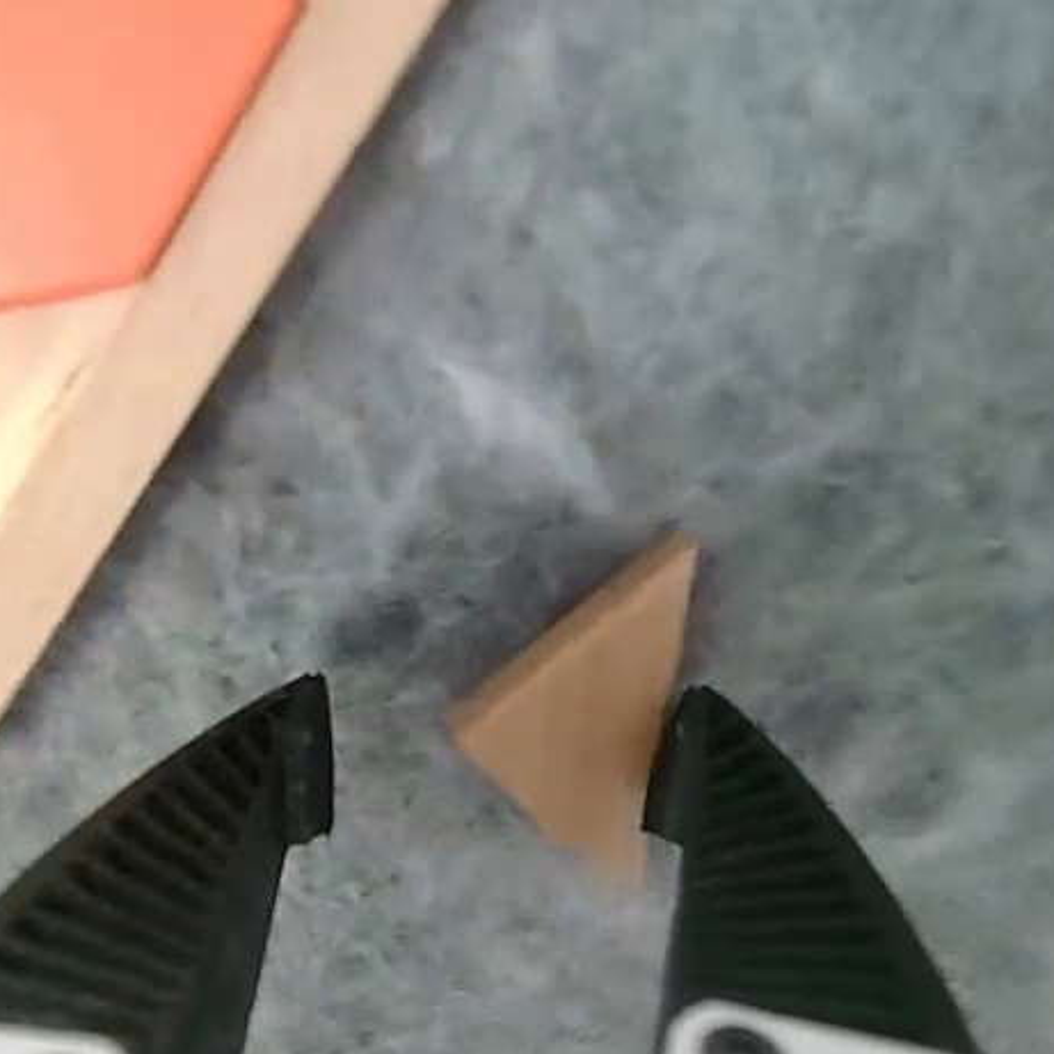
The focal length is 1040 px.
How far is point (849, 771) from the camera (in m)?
0.133
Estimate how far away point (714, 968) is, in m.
0.083
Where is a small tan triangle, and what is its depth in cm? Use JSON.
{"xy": [586, 698], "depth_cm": 12.2}
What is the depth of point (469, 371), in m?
0.113
